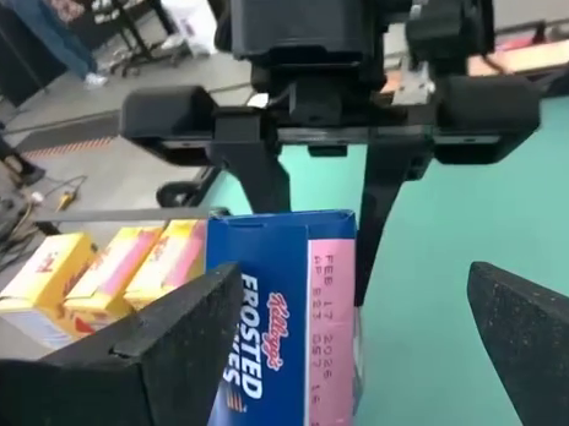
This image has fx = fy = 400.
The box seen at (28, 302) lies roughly 27.3cm from the fingertips.
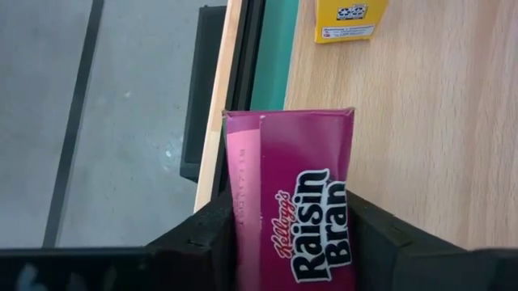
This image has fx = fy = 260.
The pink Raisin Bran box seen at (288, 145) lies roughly 4.2cm from the fingertips.
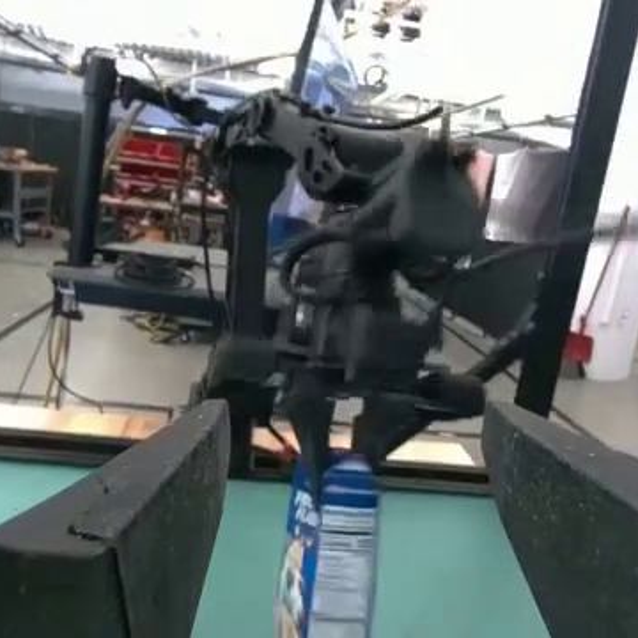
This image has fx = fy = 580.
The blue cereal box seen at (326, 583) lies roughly 25.7cm from the fingertips.
